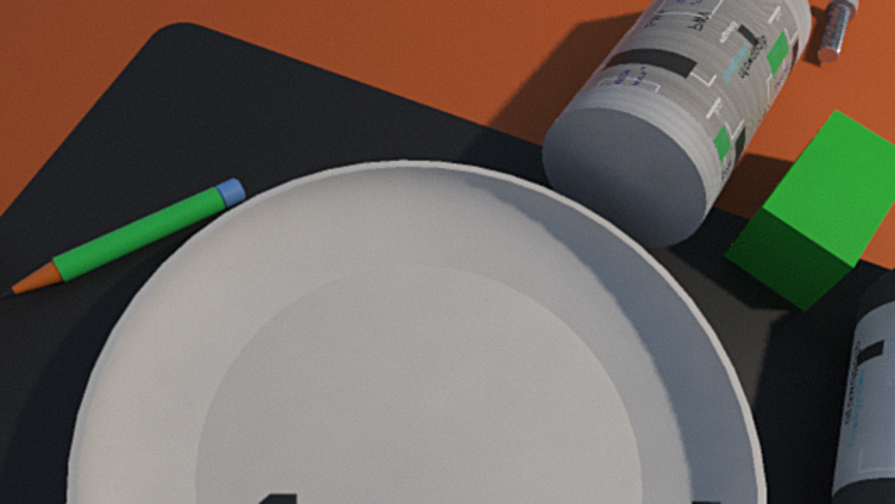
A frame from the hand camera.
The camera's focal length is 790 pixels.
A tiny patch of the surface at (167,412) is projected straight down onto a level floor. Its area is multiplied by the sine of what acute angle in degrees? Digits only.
65
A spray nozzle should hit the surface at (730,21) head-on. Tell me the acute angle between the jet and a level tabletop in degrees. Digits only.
86
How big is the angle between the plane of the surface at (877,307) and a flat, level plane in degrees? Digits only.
80
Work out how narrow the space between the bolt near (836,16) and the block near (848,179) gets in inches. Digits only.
3
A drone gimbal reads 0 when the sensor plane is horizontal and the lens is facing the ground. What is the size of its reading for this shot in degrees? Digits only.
33
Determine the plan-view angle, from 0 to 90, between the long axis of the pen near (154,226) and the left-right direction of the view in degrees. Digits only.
36
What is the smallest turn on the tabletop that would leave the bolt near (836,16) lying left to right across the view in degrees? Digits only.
65
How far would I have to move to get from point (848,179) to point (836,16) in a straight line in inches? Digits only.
5
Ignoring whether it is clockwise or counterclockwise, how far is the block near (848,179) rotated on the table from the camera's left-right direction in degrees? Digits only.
51
